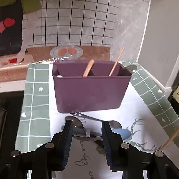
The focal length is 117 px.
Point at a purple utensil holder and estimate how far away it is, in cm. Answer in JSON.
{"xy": [90, 91], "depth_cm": 26.7}
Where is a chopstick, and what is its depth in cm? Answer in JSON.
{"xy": [116, 63], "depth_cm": 31.8}
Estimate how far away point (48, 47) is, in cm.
36.2
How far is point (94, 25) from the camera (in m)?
0.355
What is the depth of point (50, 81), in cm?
37.4
